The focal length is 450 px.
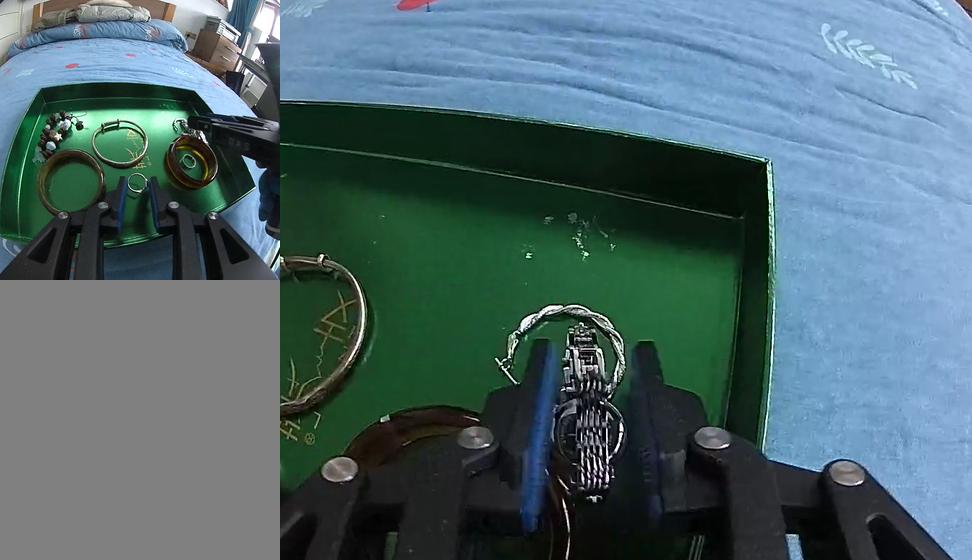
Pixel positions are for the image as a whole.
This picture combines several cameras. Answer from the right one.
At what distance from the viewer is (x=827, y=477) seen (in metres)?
0.07

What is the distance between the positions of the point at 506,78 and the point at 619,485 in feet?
0.74

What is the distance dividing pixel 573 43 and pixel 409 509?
0.916ft

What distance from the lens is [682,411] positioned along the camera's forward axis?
0.09 metres

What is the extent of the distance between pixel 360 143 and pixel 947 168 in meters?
0.34

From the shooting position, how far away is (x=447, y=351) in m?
0.14

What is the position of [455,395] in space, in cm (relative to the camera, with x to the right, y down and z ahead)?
(-5.6, 3.9, 13.7)

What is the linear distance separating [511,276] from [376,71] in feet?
0.66

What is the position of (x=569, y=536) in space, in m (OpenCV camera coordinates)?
(-0.014, 0.071, 0.107)

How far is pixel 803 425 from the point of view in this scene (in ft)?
0.46

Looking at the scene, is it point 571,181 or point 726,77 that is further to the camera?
point 726,77

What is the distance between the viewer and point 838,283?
0.561 feet

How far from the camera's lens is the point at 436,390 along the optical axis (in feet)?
0.45

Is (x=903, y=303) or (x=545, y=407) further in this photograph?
(x=903, y=303)

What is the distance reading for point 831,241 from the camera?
0.18m

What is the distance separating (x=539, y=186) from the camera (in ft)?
0.60

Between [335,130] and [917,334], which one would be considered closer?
[917,334]
